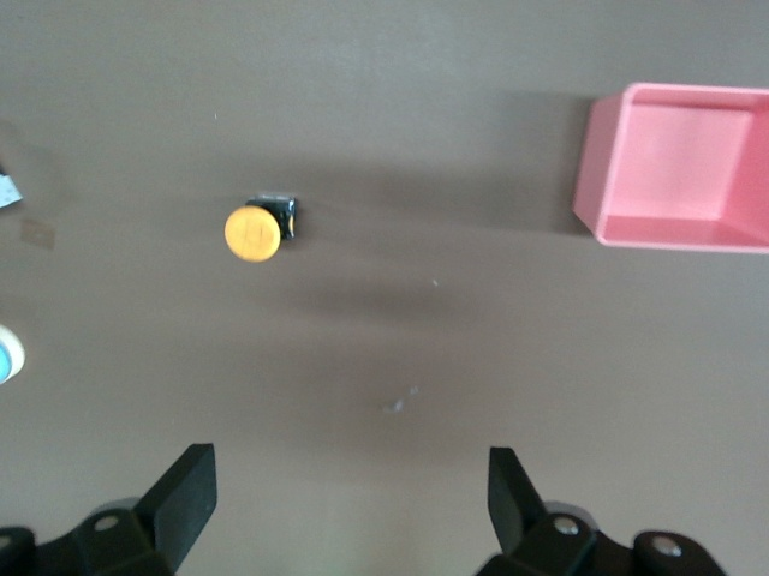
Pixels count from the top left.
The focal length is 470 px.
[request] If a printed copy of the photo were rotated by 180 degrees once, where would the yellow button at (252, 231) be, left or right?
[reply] right
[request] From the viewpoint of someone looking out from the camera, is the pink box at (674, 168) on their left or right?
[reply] right
